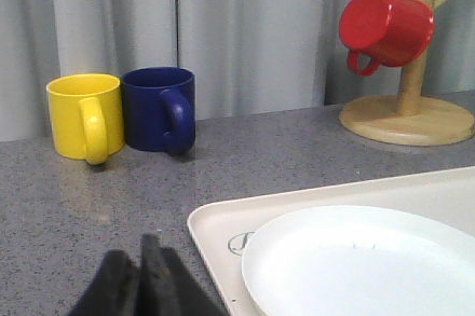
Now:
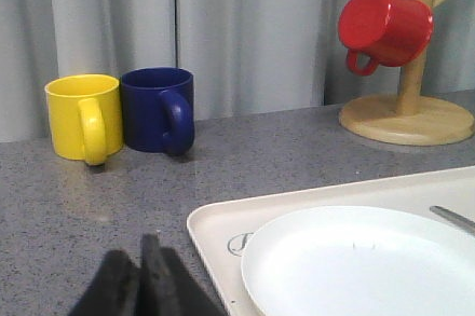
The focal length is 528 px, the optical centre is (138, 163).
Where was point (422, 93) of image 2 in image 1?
[423, 93]
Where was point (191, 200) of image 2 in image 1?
[192, 199]
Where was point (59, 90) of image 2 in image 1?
[61, 89]
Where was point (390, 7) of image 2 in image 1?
[391, 7]
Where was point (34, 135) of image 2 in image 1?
[35, 134]
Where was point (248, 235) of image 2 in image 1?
[249, 234]
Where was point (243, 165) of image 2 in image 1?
[244, 165]
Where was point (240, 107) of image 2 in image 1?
[240, 107]
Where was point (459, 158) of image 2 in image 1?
[459, 158]
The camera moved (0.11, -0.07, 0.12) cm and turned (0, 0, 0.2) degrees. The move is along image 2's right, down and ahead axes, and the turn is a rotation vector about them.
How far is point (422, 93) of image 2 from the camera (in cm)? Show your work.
Same point in image 1: (423, 93)
Lens distortion: small
Without the rotation = (423, 93) rotated by (0, 0, -0.2) degrees = (423, 92)
Disparity in x = 423 - 422 = 1 px, too small to triangulate
Estimated depth ≈ 75.6 cm
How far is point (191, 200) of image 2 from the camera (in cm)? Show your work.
Same point in image 1: (192, 199)
Lens distortion: small
Without the rotation = (192, 199) rotated by (0, 0, -0.2) degrees = (192, 199)
Disparity in x = 192 - 191 = 1 px, too small to triangulate
Estimated depth ≈ 52.3 cm
